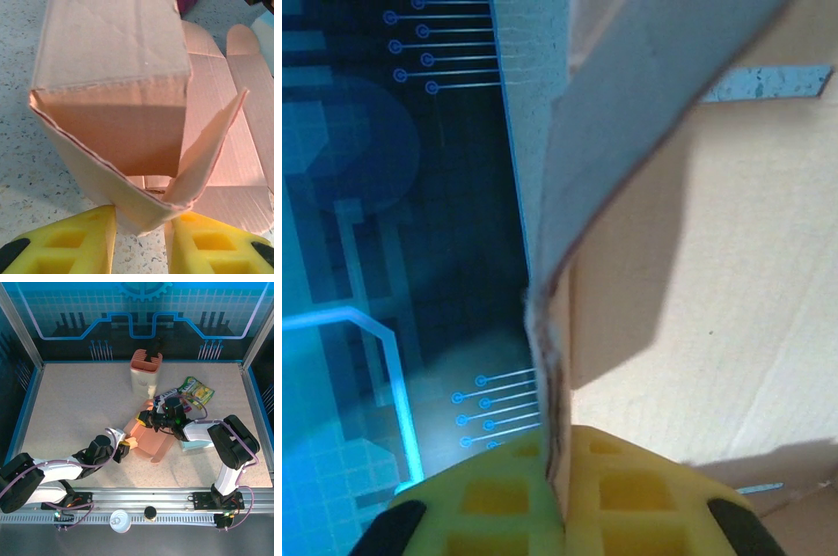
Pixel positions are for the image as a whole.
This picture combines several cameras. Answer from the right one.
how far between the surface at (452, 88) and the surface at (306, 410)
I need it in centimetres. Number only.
49.4
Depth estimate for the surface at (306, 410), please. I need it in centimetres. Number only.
62.5
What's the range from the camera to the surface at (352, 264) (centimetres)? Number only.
62.2
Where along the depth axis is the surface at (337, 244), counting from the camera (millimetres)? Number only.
613
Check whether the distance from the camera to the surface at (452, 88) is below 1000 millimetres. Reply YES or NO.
YES.
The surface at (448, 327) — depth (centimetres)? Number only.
66.9
